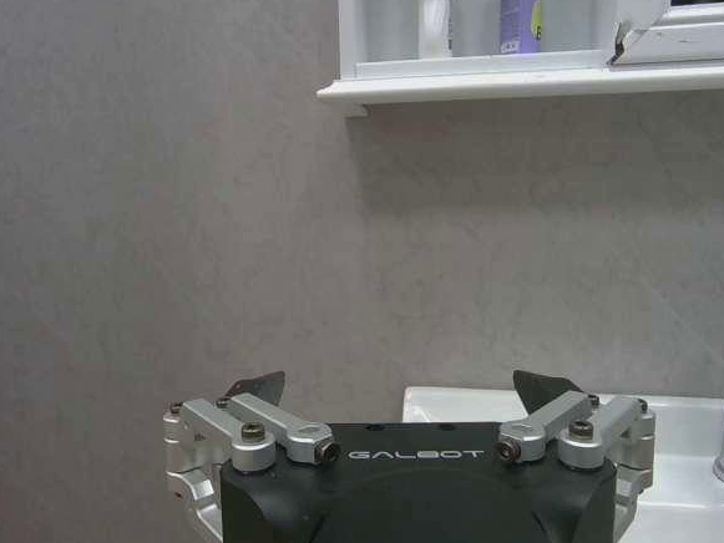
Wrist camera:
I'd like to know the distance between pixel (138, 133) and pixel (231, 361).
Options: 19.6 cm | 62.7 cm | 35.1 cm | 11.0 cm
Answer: 35.1 cm
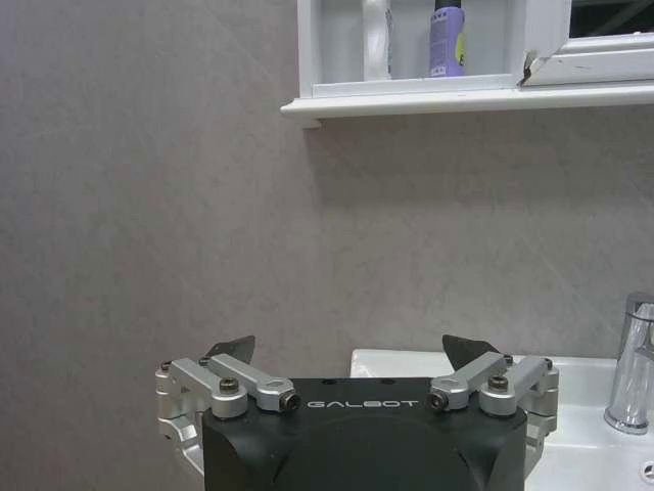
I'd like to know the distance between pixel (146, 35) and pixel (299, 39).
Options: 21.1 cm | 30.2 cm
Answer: 30.2 cm
